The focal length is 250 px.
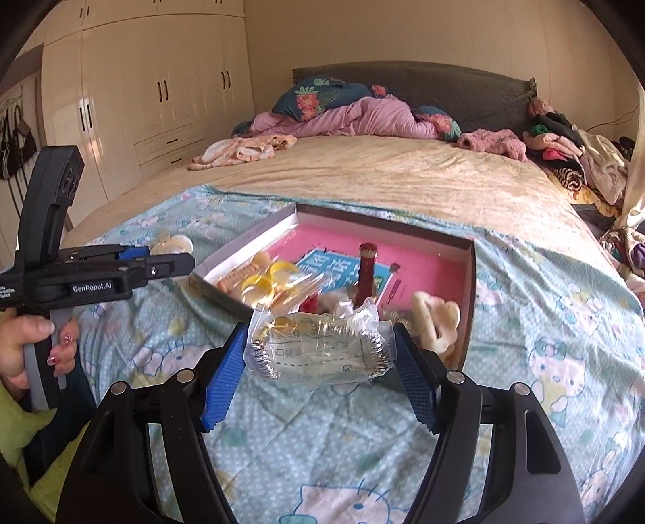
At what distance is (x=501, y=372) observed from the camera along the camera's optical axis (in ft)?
0.55

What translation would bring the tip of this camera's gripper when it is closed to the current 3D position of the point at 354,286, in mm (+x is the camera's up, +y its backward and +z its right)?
(12, -154, 39)

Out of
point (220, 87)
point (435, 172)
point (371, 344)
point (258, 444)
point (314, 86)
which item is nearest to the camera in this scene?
point (371, 344)

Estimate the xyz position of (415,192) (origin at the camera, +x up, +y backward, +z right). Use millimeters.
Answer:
(170, -536, 223)

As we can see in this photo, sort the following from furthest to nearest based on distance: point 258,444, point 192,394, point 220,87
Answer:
point 220,87
point 258,444
point 192,394

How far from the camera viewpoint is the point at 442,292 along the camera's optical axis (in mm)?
270

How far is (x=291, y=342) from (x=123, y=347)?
0.905ft

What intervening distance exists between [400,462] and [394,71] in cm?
223.1

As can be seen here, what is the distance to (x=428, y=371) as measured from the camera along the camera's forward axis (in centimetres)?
7.3

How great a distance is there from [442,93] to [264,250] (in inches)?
74.58

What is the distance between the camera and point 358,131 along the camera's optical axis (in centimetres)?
131.8

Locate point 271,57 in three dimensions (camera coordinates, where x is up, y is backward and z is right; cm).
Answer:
(230.2, -199.8, -54.1)

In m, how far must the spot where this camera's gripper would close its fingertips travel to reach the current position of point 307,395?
0.10

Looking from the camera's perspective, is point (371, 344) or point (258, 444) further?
point (258, 444)

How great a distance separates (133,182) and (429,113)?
92.18 inches

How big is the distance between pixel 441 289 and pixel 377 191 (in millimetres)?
339

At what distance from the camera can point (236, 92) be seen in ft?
7.26

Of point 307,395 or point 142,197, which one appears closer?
point 307,395

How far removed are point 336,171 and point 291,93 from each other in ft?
3.04

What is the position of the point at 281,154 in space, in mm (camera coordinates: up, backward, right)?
(488, -1014, -171)

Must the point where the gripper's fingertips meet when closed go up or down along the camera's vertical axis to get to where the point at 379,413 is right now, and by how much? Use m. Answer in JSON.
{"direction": "down", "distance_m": 0.084}

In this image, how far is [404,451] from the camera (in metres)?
0.14

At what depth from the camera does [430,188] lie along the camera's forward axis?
0.56 metres

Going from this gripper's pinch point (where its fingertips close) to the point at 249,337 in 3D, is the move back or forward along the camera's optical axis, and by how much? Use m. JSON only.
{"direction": "back", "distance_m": 0.026}

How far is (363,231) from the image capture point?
37.9cm

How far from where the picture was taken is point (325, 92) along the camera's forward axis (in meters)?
1.22

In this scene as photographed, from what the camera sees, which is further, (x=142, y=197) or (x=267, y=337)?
(x=142, y=197)
